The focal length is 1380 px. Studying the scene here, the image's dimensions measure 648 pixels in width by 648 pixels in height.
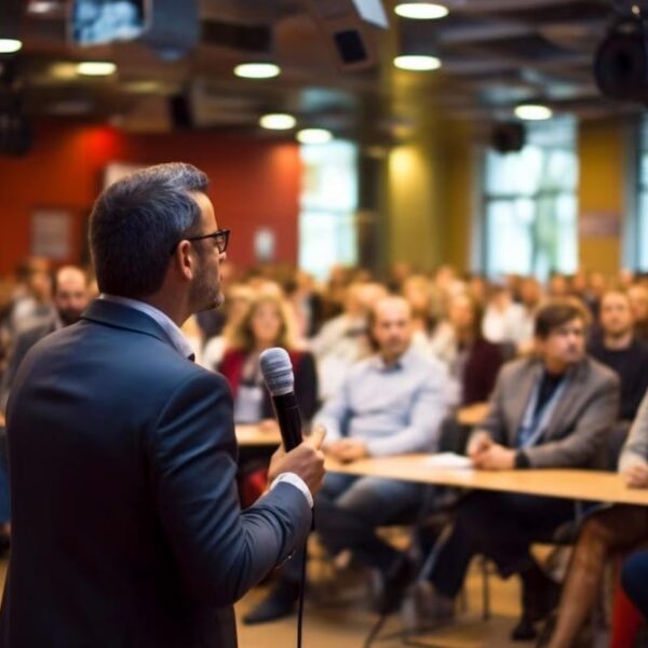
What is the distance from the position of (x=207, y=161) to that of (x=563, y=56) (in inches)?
284

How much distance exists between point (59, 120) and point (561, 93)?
19.8ft

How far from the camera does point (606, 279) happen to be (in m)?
16.8

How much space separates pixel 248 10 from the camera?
347 inches

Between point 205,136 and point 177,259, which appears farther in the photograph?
point 205,136

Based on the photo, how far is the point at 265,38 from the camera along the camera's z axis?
371 inches

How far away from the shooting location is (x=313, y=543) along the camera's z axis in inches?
295

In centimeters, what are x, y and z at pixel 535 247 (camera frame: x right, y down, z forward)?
(332, -120, 2166)

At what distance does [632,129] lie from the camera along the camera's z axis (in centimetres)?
1778

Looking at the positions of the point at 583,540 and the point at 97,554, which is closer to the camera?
the point at 97,554

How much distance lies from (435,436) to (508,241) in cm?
1624

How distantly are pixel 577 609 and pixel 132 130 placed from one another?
1215cm

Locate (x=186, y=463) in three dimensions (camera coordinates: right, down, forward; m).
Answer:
(-0.18, 0.19, 1.83)

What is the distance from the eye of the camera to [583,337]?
565 centimetres

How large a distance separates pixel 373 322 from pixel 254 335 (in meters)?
0.80

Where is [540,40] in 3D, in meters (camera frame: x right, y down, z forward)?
(1.72, -2.25, 10.90)

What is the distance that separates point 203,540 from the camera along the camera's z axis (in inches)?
72.0

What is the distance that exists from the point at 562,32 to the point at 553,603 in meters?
4.66

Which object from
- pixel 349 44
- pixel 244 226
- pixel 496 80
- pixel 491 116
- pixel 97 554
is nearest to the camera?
pixel 97 554

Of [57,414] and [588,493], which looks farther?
[588,493]

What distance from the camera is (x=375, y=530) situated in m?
5.84

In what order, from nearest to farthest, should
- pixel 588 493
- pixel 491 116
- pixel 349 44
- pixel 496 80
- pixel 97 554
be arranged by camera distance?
pixel 97 554 → pixel 588 493 → pixel 349 44 → pixel 496 80 → pixel 491 116

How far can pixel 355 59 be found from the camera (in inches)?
233
